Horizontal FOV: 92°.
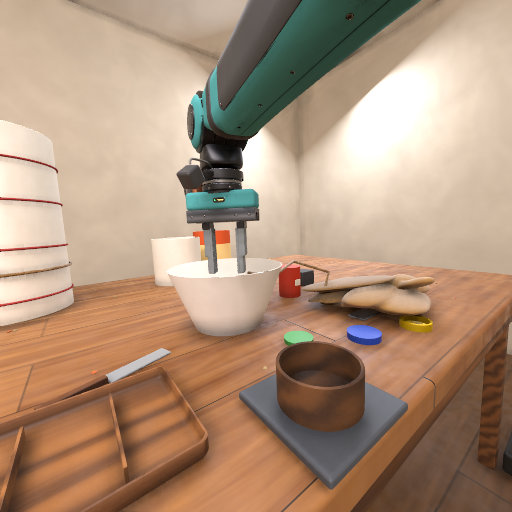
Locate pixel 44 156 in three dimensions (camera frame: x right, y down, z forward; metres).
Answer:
(-0.571, -0.269, 0.663)

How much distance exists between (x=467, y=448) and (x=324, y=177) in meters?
2.414

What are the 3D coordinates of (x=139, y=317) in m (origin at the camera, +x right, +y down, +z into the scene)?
(-0.293, 0.155, 0.618)

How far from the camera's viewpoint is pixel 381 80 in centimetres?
216.1

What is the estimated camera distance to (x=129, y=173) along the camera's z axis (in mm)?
1951

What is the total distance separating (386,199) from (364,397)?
7.672ft

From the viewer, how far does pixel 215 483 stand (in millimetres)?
208

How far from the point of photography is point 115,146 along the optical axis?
6.174ft

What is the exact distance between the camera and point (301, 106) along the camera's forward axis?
9.527ft

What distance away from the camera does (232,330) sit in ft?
1.590

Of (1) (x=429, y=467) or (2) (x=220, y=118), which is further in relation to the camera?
(1) (x=429, y=467)

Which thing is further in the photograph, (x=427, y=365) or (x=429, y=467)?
(x=429, y=467)

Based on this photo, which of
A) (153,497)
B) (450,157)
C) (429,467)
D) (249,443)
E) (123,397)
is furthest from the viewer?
(450,157)

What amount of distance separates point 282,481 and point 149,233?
2.113 meters

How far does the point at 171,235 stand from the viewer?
7.152ft

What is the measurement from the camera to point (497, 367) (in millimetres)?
880

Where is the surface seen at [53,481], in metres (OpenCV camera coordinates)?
(-0.176, 0.196, 0.213)

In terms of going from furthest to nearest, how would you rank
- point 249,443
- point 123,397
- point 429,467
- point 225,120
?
point 429,467 > point 123,397 > point 225,120 > point 249,443

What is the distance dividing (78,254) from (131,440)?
1.946 m

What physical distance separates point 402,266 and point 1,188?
1.408 meters

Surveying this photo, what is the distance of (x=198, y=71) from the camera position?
221.8 centimetres

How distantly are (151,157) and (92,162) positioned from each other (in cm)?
42.8
